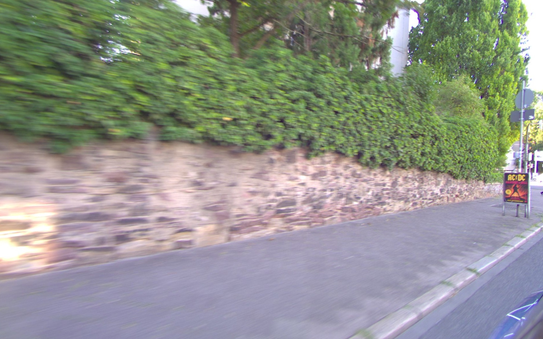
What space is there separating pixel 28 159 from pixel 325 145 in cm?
473

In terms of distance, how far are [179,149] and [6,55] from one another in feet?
6.78

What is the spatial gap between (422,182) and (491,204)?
324 centimetres

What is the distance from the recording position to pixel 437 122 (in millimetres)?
9026

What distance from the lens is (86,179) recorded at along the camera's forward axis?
3.71 metres

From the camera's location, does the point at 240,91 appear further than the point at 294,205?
No

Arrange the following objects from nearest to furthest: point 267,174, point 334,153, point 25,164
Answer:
1. point 25,164
2. point 267,174
3. point 334,153

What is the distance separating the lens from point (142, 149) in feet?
13.5

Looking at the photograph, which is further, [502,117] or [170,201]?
[502,117]

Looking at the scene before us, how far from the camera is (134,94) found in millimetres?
3760

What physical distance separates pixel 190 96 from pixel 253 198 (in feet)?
6.47

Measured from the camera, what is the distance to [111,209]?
3.88 metres

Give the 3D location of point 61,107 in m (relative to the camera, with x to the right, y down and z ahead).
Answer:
(-2.32, -0.66, 3.34)

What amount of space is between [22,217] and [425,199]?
980 centimetres

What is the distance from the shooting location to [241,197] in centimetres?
513

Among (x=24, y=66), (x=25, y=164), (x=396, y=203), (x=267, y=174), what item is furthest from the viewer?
(x=396, y=203)

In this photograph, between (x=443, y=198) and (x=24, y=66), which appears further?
(x=443, y=198)

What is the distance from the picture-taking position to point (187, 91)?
4.33 metres

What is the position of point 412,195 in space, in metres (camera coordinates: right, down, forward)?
(4.27, 0.75, 9.07)

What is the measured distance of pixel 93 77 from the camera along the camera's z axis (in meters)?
3.52

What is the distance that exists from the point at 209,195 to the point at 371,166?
180 inches

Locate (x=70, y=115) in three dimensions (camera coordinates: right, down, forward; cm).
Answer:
(-233, -60, 351)

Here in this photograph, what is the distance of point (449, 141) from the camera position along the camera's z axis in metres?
9.72
